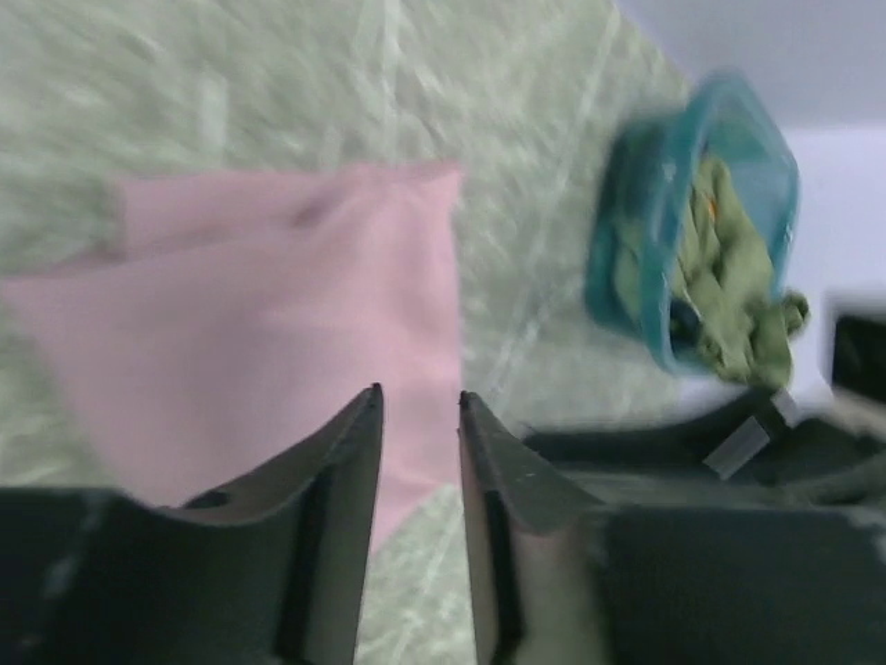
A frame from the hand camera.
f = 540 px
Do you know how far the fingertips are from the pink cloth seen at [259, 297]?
About 14.5 cm.
